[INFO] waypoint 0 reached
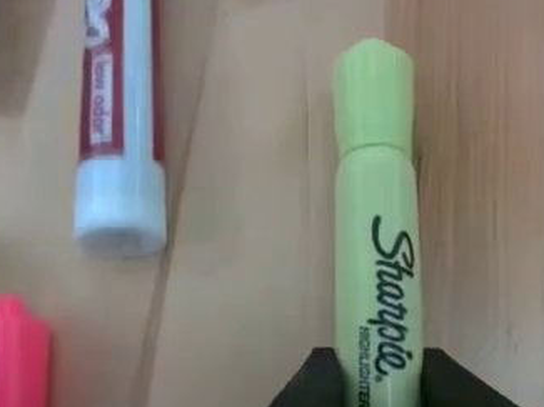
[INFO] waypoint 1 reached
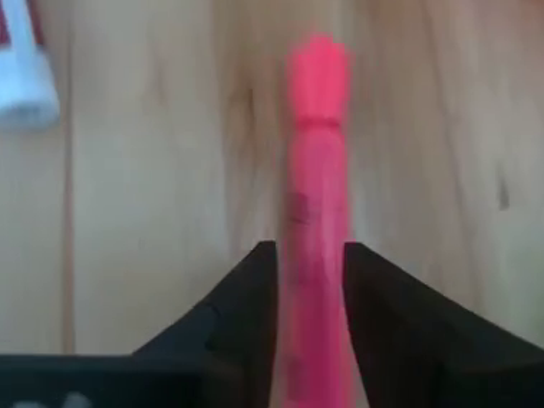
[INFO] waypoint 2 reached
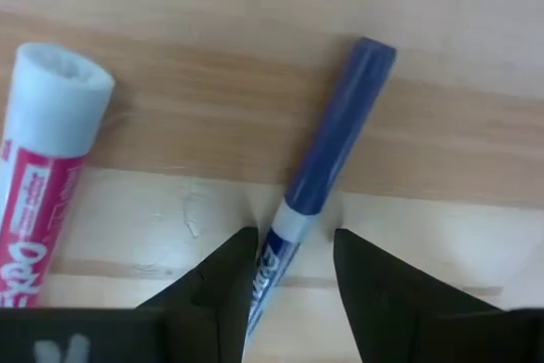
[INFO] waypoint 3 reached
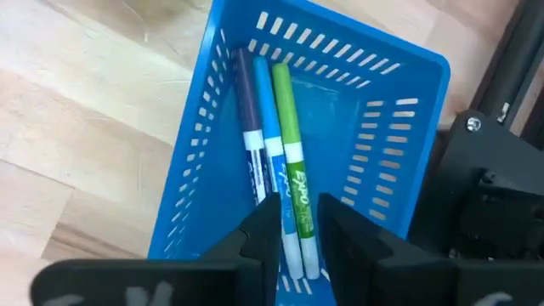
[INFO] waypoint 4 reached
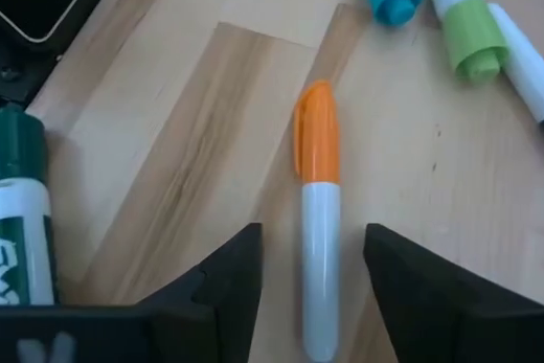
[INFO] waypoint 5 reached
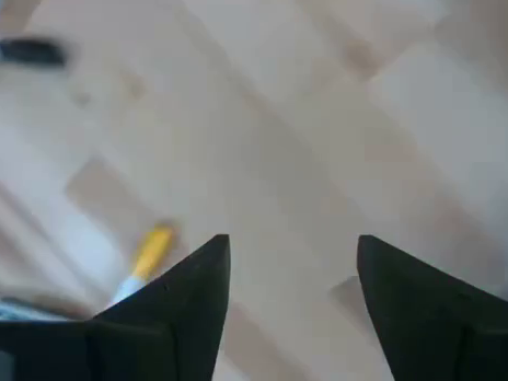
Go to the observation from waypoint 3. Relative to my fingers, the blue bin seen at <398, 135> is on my right.
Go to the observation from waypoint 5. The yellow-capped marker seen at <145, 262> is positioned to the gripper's left.
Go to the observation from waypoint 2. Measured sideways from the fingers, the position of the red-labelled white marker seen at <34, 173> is 6 centimeters to the left.
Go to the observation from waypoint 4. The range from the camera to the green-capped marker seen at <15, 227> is 9 centimeters.
